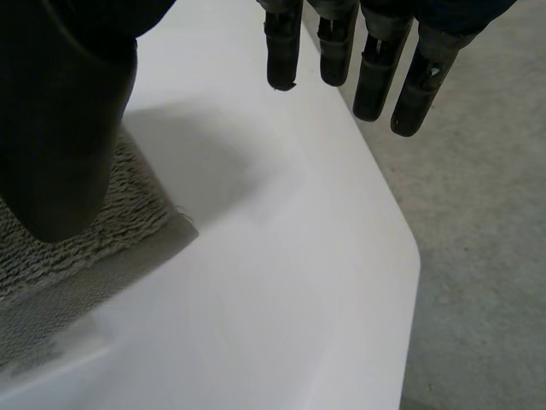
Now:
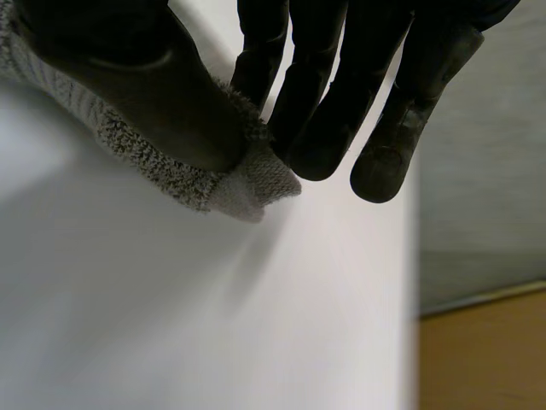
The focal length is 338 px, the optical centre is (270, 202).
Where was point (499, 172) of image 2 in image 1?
[498, 343]
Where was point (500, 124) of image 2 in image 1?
[510, 296]
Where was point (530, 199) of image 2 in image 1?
[527, 383]
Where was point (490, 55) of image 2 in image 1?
[515, 225]
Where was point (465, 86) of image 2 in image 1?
[481, 247]
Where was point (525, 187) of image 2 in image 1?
[523, 369]
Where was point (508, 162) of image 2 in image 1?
[511, 338]
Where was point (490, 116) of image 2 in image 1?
[501, 285]
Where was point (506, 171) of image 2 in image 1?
[506, 345]
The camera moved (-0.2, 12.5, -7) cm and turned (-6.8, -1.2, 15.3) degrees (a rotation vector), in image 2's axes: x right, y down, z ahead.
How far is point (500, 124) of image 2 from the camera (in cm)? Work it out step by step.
Same point in image 1: (510, 296)
Lens distortion: small
Corrected for the turn = (510, 296) rotated by (6.8, 1.2, -15.3) degrees = (528, 189)
Parallax in y = 189 − 124 = 65 px
Pixels from centre = 189 − 202 = -13 px
Depth = (focal length × move down − pixels from centre × move ahead) / parallax = (338 × 12.5 − (-13) × (-7)) / 65 = (4225 − 91) / 65 = 4134 / 65 = 63.6 cm
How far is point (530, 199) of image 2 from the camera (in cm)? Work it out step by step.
Same point in image 1: (527, 383)
Lens distortion: small
Corrected for the turn = (527, 383) rotated by (6.8, 1.2, -15.3) degrees = (560, 266)
Parallax in y = 266 − 199 = 67 px
Pixels from centre = 266 − 202 = 64 px
Depth = (focal length × move down − pixels from centre × move ahead) / parallax = (338 × 12.5 − 64 × (-7)) / 67 = (4225 − (-448)) / 67 = 4673 / 67 = 69.7 cm
